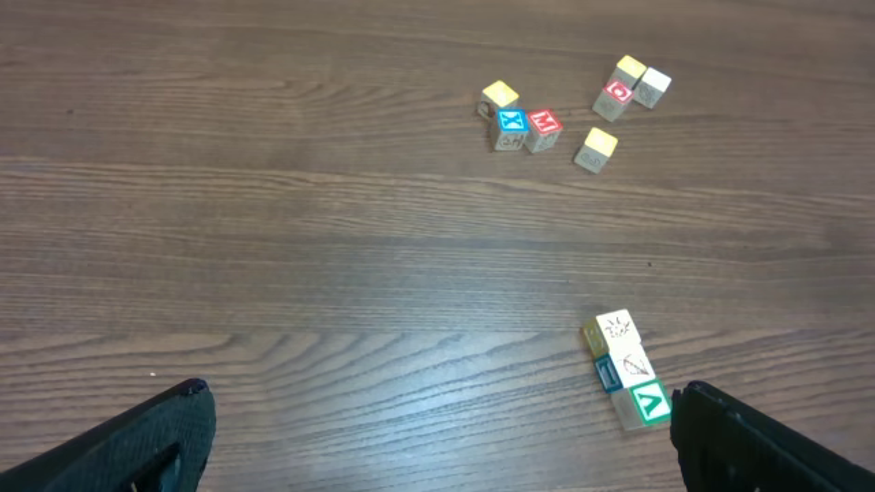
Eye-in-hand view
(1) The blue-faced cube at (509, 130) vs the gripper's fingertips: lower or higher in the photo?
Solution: higher
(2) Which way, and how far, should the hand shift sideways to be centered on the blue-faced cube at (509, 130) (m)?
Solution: right 0.07 m
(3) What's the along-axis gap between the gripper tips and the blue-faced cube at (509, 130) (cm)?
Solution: 39 cm
